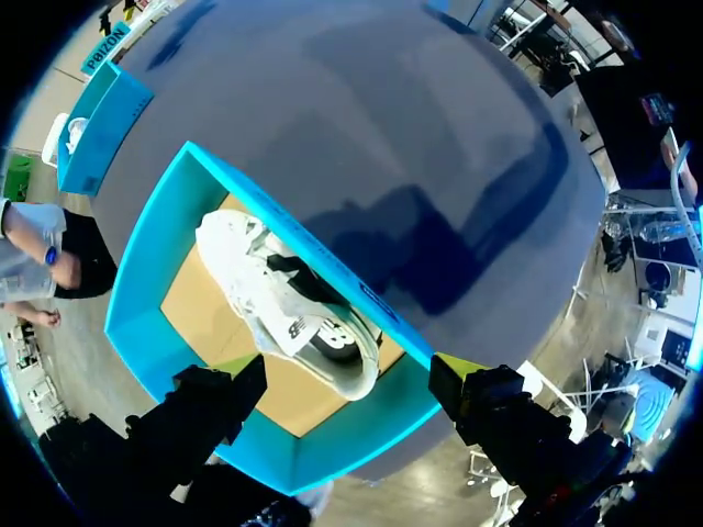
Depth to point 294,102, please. 29 centimeters
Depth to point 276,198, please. 31 centimeters
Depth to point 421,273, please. 32 centimeters
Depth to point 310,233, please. 31 centimeters
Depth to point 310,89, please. 29 centimeters
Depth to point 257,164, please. 30 centimeters
